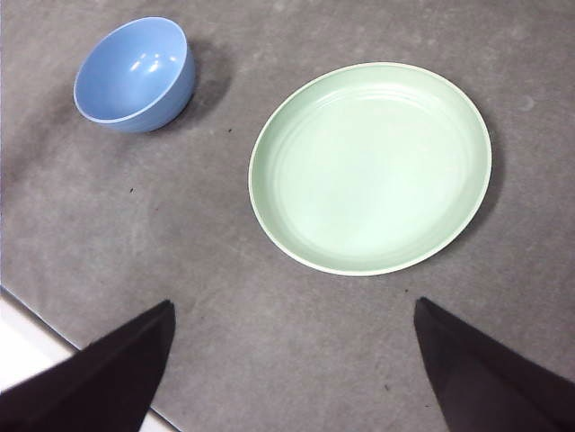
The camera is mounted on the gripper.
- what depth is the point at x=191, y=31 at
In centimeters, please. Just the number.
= 50.5
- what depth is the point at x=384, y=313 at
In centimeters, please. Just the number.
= 31.2
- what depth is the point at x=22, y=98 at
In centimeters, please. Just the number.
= 54.8
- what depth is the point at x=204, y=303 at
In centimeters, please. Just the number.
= 35.8
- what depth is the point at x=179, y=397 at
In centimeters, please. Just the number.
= 33.1
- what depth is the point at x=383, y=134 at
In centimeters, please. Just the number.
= 36.5
